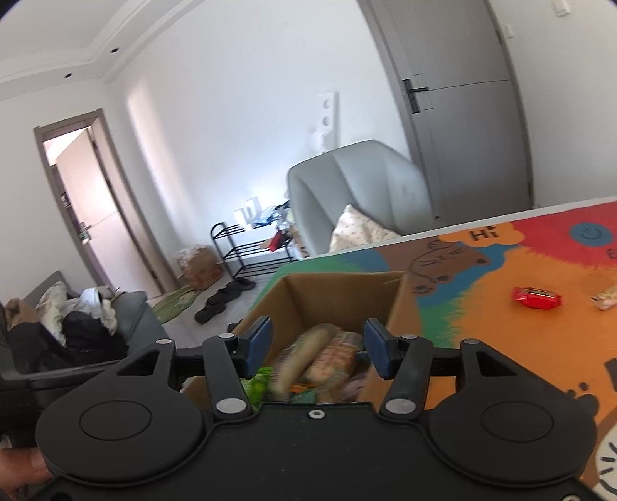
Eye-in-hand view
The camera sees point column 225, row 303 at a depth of 6.9 ft.
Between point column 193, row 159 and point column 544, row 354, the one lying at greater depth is point column 193, row 159.
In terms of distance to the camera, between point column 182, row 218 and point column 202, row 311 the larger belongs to point column 182, row 218.
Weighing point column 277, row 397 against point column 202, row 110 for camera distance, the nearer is point column 277, row 397.
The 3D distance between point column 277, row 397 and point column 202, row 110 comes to 7.5 ft.
